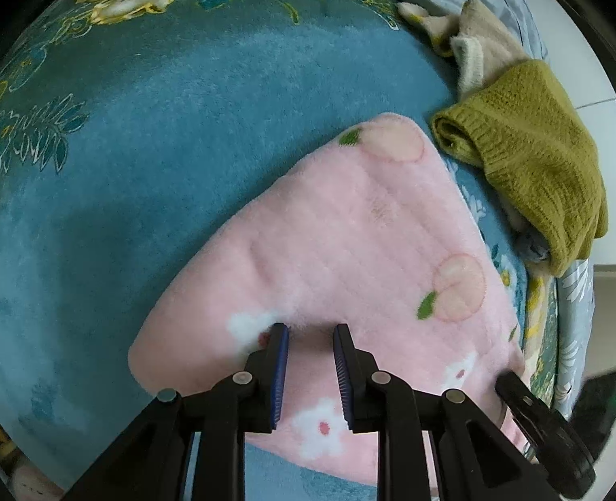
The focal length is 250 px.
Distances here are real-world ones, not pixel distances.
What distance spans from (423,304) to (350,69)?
21.9 centimetres

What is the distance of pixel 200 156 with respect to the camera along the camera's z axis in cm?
14.8

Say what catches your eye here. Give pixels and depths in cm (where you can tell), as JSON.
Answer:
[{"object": "pink fleece garment", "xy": [350, 248], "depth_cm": 12.7}, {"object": "blue floral blanket", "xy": [156, 151], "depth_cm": 13.8}, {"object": "olive knitted sweater", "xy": [528, 159]}]

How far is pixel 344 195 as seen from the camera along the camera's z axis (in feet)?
0.419

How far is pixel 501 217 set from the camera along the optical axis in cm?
26.8

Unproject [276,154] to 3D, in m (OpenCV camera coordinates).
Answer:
(-0.022, -0.068, 0.166)

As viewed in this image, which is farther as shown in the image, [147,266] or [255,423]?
[147,266]

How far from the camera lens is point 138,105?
13.2cm

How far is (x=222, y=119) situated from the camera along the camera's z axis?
0.154m

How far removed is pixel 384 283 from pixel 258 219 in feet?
0.246

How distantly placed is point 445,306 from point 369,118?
6.57 inches

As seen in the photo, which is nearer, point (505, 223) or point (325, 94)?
point (325, 94)

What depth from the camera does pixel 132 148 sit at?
131 millimetres

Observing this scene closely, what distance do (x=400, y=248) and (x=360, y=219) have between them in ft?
0.093

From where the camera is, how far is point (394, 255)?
13.2cm

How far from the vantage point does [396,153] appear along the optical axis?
0.425ft

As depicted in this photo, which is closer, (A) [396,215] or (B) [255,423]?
(B) [255,423]

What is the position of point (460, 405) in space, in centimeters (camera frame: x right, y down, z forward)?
(4.9, 4.9, 5.8)
